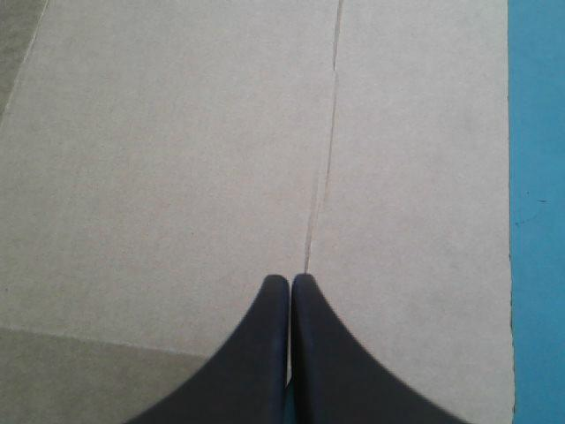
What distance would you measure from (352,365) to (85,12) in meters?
0.289

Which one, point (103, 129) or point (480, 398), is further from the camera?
point (103, 129)

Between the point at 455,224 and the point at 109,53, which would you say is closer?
the point at 455,224

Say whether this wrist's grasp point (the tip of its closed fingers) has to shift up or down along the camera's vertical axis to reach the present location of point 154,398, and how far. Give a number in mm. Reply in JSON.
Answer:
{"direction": "down", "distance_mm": 66}

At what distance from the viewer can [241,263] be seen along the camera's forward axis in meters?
0.227

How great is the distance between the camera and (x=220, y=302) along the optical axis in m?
0.221

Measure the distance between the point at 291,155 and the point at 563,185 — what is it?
145 mm

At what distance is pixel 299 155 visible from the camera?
24.6cm

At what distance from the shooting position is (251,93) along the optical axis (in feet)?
0.852

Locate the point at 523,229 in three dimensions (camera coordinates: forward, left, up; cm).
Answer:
(22.7, -12.5, -1.9)

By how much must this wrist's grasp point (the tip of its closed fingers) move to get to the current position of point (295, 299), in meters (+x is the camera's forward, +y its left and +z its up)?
(-0.020, -0.002, 0.007)

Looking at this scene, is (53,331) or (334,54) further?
(334,54)

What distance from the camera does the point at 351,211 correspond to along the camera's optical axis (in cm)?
23.4

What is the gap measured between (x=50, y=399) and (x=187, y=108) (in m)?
0.165

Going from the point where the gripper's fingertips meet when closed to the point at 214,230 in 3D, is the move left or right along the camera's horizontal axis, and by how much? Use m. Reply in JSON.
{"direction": "left", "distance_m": 0.038}

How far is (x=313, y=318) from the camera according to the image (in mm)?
93

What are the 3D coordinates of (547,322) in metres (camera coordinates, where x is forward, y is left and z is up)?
(0.212, -0.128, -0.063)

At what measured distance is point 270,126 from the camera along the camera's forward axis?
252 mm

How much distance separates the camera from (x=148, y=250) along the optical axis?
23.1 centimetres

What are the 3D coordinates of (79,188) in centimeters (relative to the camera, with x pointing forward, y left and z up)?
(24.3, 11.2, 0.2)

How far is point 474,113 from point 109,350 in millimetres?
231

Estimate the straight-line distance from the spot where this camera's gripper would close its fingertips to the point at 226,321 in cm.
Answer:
10.5

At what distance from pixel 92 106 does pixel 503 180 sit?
0.237m

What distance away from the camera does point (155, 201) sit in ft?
0.784

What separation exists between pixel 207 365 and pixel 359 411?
0.092ft
